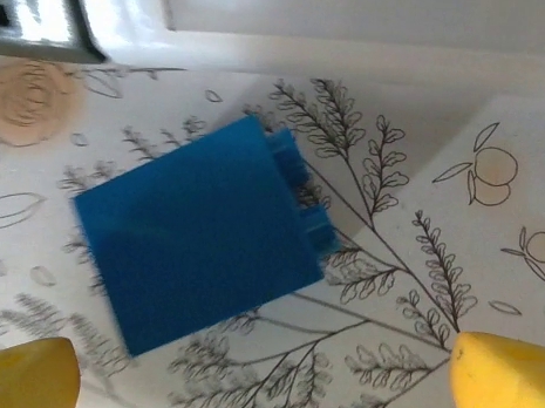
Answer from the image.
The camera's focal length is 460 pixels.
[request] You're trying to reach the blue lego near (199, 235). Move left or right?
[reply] Going by the photo, left.
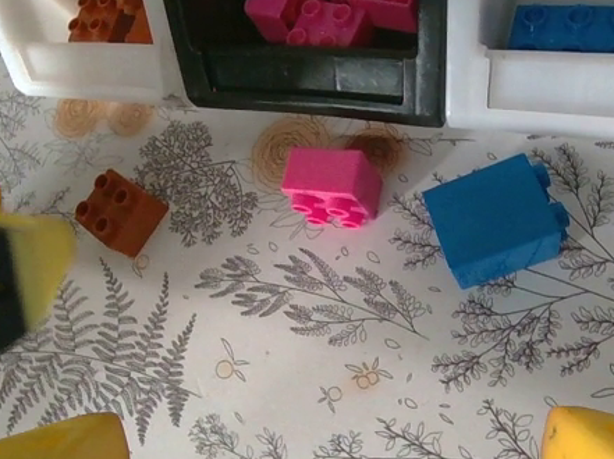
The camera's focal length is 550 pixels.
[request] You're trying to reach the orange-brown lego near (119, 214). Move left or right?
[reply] Going by the photo, left.
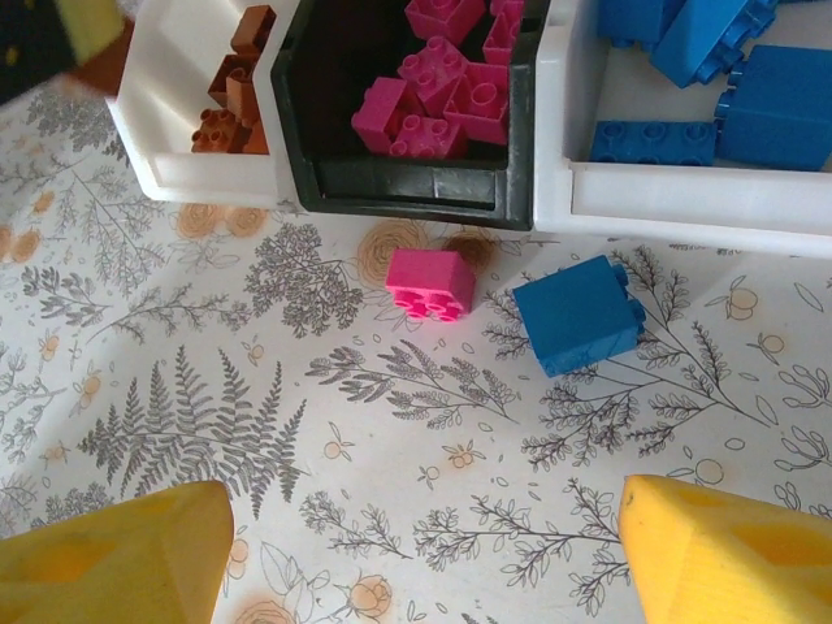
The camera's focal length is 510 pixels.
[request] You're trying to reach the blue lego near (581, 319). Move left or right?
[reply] Going by the photo, right.
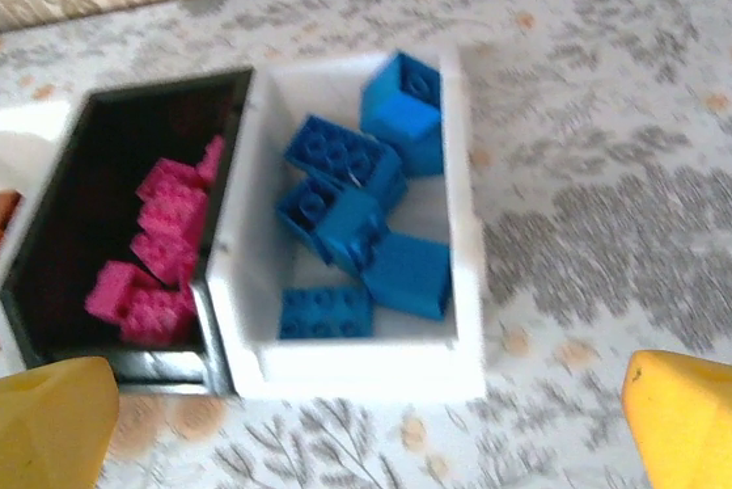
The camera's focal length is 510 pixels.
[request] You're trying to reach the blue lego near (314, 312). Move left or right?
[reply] Going by the photo, left.
